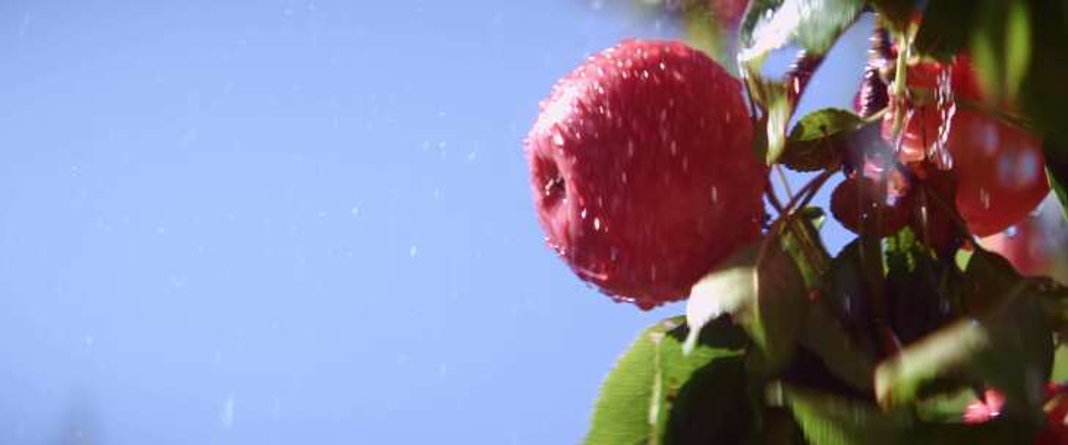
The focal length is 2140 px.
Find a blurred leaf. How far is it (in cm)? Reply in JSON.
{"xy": [980, 343], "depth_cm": 51.7}
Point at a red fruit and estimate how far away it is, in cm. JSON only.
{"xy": [646, 170], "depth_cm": 61.5}
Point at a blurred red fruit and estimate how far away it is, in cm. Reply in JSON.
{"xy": [970, 147], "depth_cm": 60.2}
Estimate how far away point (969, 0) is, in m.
0.528
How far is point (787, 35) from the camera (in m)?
0.554
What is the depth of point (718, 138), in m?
0.613
